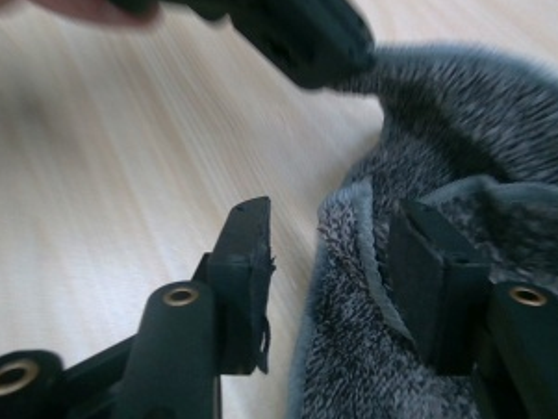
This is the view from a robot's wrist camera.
Estimate the camera's range to pixel column 443, row 295.

It's roughly 72 mm from the lens.

Estimate the camera's range to pixel column 162, row 406.

It's roughly 48 mm from the lens.

Estimate the camera's range to pixel column 28, row 32.

It's roughly 210 mm from the lens.

Estimate the camera's range to pixel column 382, row 136.

It's roughly 165 mm from the lens.

Estimate the camera's range to pixel column 223, row 186.

It's roughly 170 mm from the lens.

